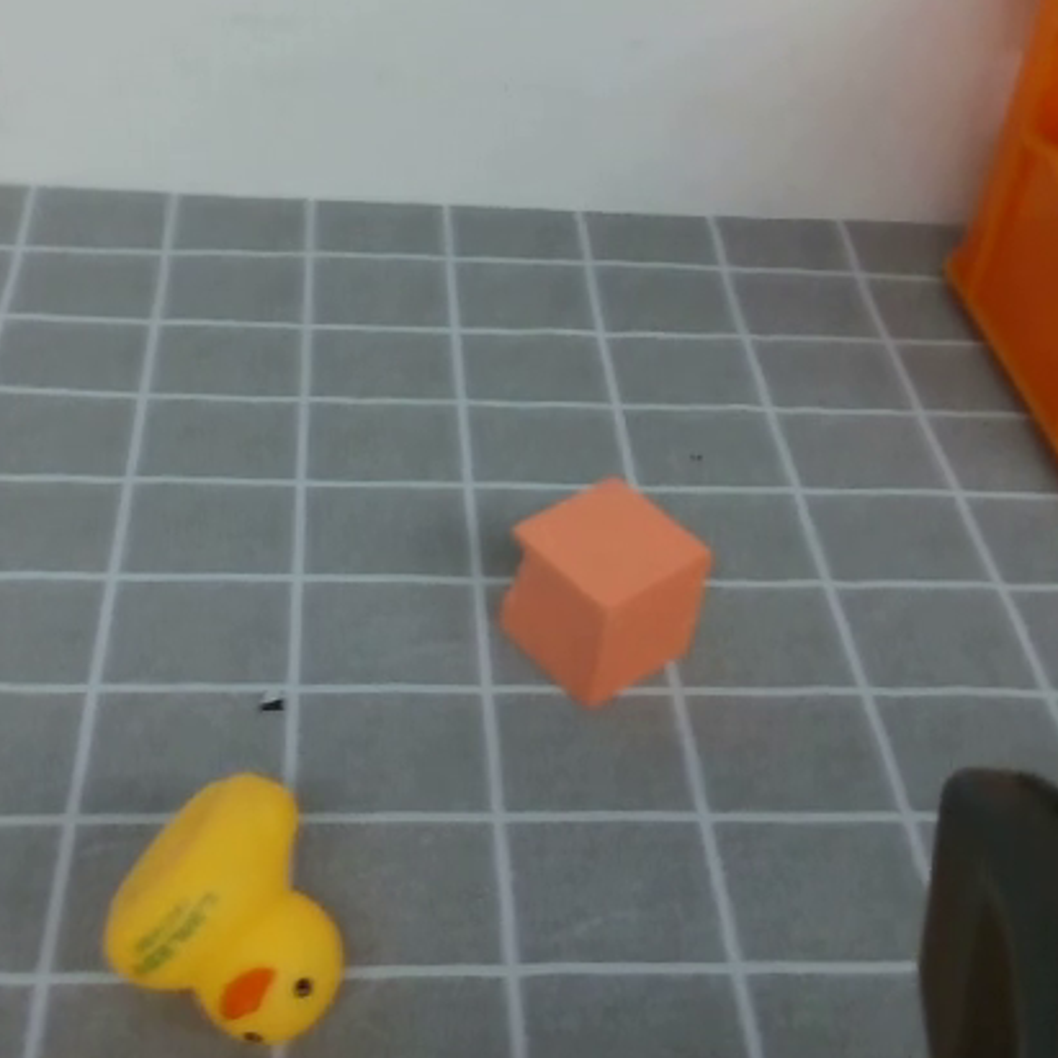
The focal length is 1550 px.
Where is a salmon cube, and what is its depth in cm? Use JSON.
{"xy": [601, 588], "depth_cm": 37.7}
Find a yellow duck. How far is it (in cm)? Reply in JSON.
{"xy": [220, 912], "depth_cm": 30.0}
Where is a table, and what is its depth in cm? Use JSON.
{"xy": [21, 495], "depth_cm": 44.7}
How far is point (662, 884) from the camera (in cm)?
35.7
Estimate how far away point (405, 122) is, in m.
0.566
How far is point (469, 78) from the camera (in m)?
0.555
